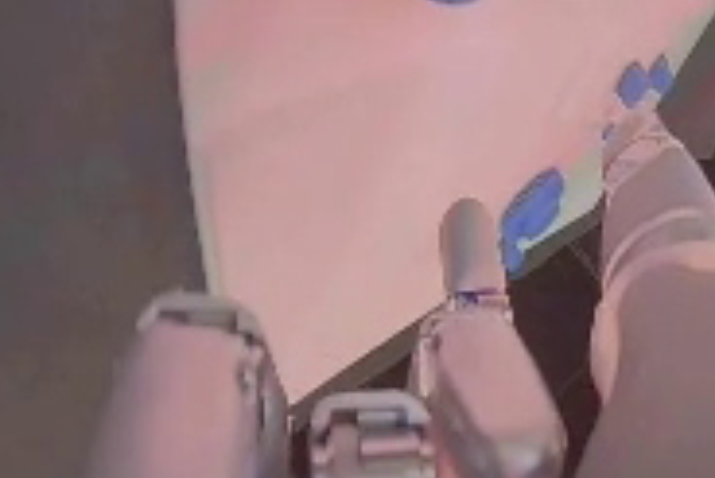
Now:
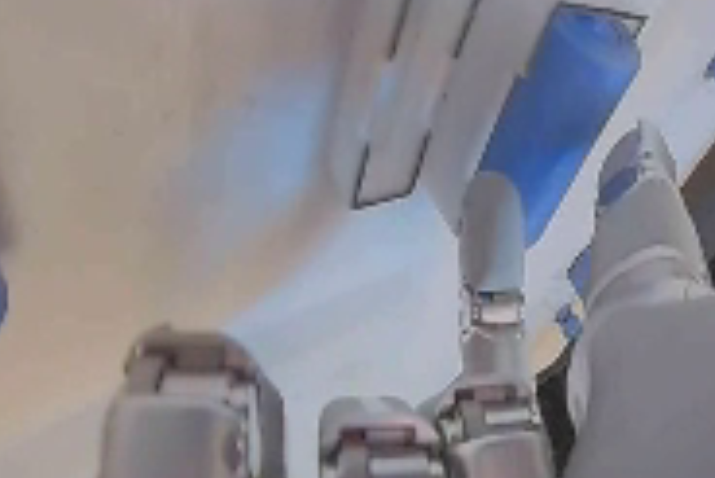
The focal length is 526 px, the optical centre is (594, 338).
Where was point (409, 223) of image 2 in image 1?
out of view
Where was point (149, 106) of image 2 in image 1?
out of view
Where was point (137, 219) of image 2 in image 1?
out of view
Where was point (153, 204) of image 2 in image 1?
out of view
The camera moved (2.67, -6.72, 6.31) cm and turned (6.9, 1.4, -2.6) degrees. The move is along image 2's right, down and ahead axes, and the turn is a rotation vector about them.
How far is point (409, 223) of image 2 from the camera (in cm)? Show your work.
Same point in image 1: out of view, so can't triangulate
Estimated depth: about 16.4 cm
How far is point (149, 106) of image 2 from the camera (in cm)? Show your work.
Same point in image 1: out of view, so can't triangulate
Estimated depth: about 7.1 cm
